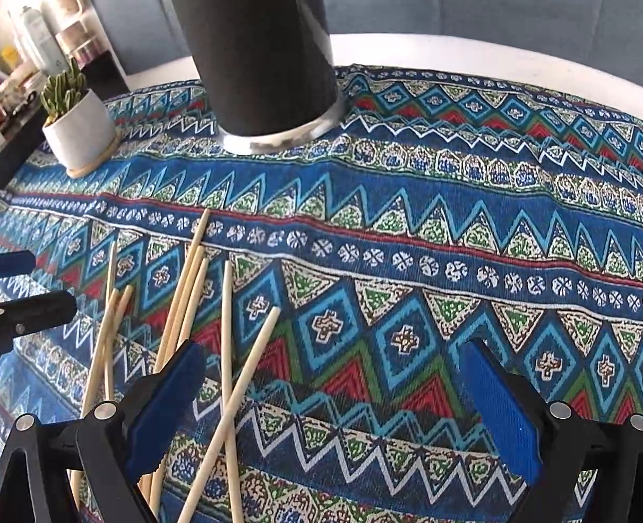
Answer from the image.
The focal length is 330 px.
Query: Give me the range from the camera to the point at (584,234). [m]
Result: around 0.150 metres
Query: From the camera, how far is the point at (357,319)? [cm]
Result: around 15.0 centimetres
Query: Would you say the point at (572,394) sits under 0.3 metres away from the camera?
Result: yes
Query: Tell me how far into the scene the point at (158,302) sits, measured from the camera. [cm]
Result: around 17.4 centimetres
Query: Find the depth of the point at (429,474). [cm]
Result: around 10.7 centimetres
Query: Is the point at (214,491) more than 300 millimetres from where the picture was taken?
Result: no
